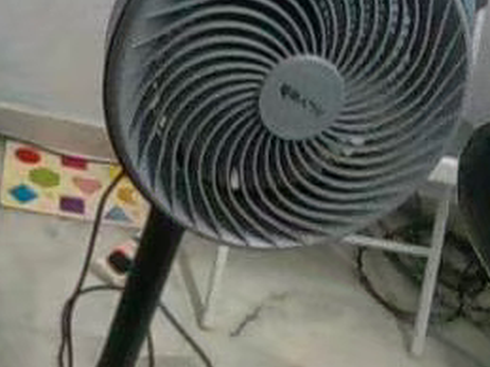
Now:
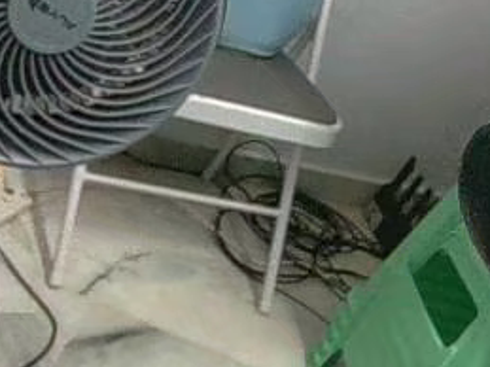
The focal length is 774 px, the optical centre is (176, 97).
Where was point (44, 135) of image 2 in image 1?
[281, 218]
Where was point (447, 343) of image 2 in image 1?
out of view
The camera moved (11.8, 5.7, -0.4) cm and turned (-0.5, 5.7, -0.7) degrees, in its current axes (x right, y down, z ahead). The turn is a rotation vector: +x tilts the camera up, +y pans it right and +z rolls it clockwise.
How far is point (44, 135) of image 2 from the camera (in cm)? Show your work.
Same point in image 1: (281, 218)
Lens distortion: small
Corrected for the turn = (281, 218) rotated by (0.5, -5.7, 0.7) degrees = (202, 211)
Disparity in x = 202 − 44 = 158 px
Pixels from centre = 202 − 176 = 26 px
Depth = (focal length × move right − pixels from centre × move ahead) ÷ disparity = (774 × 11.8 − 26 × (-0.4)) ÷ 158 = (9133.2 − (-10.4)) ÷ 158 = 9143.6 ÷ 158 = 57.9 cm
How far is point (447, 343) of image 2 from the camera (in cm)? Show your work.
Same point in image 1: out of view, so can't triangulate
Estimated depth ≈ 107.0 cm
